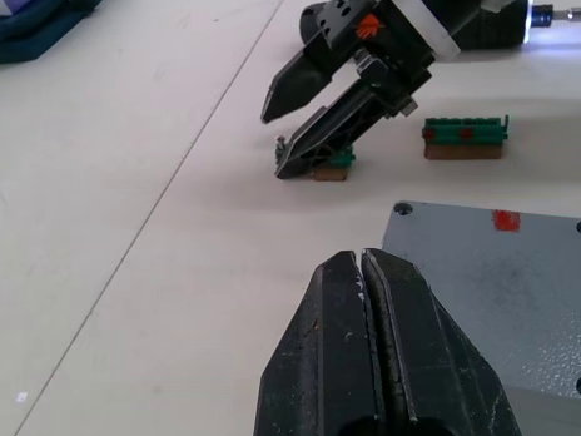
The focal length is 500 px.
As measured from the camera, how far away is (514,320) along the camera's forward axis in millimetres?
160

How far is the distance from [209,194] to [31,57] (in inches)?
12.56

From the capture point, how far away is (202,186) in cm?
33.4

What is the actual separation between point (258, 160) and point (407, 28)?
0.447 feet

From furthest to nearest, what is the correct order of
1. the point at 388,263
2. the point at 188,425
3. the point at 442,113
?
1. the point at 442,113
2. the point at 188,425
3. the point at 388,263

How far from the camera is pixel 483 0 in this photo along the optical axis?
241 mm

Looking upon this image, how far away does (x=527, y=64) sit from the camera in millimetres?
352

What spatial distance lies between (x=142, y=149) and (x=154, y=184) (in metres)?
0.046

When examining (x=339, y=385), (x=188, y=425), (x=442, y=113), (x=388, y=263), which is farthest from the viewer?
(x=442, y=113)

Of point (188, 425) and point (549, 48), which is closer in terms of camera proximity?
point (188, 425)

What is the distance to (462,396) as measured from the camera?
0.059 metres

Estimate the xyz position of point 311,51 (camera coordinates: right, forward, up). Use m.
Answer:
(0.011, 0.269, 0.091)

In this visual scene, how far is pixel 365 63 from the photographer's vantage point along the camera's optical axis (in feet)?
0.825

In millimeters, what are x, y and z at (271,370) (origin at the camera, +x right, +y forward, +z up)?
(-3, 66, -21)

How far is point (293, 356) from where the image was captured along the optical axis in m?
0.067

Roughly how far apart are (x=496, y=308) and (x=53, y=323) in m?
0.239

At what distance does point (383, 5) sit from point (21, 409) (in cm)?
27.0

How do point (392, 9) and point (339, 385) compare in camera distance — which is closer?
point (339, 385)

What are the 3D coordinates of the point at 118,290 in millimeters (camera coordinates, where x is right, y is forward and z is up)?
(-100, 288, -42)

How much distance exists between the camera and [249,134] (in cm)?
36.1

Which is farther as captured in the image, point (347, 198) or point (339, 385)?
point (347, 198)

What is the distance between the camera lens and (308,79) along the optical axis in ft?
0.913

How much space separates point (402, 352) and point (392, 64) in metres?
0.215
